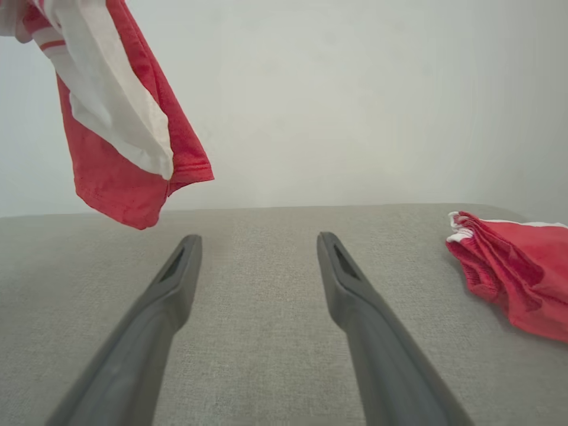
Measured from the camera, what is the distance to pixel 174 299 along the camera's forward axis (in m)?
0.080

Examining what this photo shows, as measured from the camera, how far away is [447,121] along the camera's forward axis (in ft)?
1.994

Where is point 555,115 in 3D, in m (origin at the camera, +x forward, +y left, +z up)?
(0.589, -0.550, 0.197)

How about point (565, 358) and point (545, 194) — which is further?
point (545, 194)

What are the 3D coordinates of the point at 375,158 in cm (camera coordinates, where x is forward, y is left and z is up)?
(64.3, -19.9, 11.8)

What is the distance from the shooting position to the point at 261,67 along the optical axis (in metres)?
0.588

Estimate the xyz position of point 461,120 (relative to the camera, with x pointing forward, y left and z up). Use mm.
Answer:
(605, -362, 188)

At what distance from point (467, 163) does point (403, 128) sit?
16.5 centimetres

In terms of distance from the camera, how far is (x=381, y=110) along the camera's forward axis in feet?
1.989

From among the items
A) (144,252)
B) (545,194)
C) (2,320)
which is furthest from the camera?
(545,194)

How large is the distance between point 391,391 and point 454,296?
272 millimetres

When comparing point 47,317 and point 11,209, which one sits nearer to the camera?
point 47,317

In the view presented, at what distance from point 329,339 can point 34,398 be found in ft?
0.818

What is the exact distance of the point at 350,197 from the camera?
0.678 m

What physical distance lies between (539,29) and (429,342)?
2.099 ft

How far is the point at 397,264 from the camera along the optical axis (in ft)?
1.089

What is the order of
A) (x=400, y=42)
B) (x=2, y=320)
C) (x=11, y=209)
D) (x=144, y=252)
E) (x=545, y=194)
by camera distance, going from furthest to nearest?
(x=11, y=209) → (x=545, y=194) → (x=400, y=42) → (x=144, y=252) → (x=2, y=320)

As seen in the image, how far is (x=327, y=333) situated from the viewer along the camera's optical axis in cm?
24.8

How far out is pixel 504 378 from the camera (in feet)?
0.673

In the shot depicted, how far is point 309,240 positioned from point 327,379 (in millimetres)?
196

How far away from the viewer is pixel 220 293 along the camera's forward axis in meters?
0.295

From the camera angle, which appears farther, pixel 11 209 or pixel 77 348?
pixel 11 209

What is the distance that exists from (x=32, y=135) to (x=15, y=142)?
58mm
